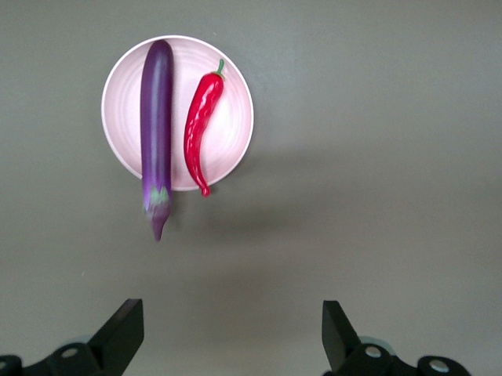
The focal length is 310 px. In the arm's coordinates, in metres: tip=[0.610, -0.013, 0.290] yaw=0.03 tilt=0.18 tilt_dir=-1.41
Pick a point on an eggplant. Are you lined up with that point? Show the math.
Eggplant: at (155, 126)
Spot straight below the gripper: (240, 180)
Gap right in the picture ≈ -0.105 m
Gap up in the picture ≈ 0.083 m
Picture right, in the arm's axes = (cos(yaw), sin(yaw)) = (cos(0.03), sin(0.03)) = (1.000, 0.030)
Picture up, in the arm's axes = (-sin(yaw), cos(yaw)) = (-0.030, 1.000)
Move = gap right × picture right + gap up × picture up = -0.105 × (1.000, 0.030) + 0.083 × (-0.030, 1.000) = (-0.107, 0.080) m
Target = tip + move = (0.610, -0.013) + (-0.107, 0.080) = (0.503, 0.067) m
Length of the move = √((-0.107)² + 0.080²) = 0.134 m
Lined up (within 0.02 m)? 0.134 ≥ 0.02, so no
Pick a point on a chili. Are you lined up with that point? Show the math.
Chili: at (201, 126)
Spot straight below the gripper: (240, 180)
Gap right in the picture ≈ -0.050 m
Gap up in the picture ≈ 0.081 m
Picture right, in the arm's axes = (cos(yaw), sin(yaw)) = (cos(0.03), sin(0.03)) = (1.000, 0.030)
Picture up, in the arm's axes = (-sin(yaw), cos(yaw)) = (-0.030, 1.000)
Move = gap right × picture right + gap up × picture up = -0.050 × (1.000, 0.030) + 0.081 × (-0.030, 1.000) = (-0.052, 0.080) m
Target = tip + move = (0.610, -0.013) + (-0.052, 0.080) = (0.558, 0.067) m
Length of the move = √((-0.052)² + 0.080²) = 0.095 m
Lined up (within 0.02 m)? 0.095 ≥ 0.02, so no
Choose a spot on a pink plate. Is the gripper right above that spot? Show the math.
Pink plate: at (237, 129)
Spot straight below the gripper: (240, 180)
Gap right in the picture ≈ -0.003 m
Gap up in the picture ≈ 0.074 m
Picture right, in the arm's axes = (cos(yaw), sin(yaw)) = (cos(0.03), sin(0.03)) = (1.000, 0.030)
Picture up, in the arm's axes = (-sin(yaw), cos(yaw)) = (-0.030, 1.000)
Move = gap right × picture right + gap up × picture up = -0.003 × (1.000, 0.030) + 0.074 × (-0.030, 1.000) = (-0.005, 0.074) m
Target = tip + move = (0.610, -0.013) + (-0.005, 0.074) = (0.605, 0.061) m
Length of the move = √((-0.005)² + 0.074²) = 0.074 m
Lined up (within 0.02 m)? 0.074 ≥ 0.02, so no
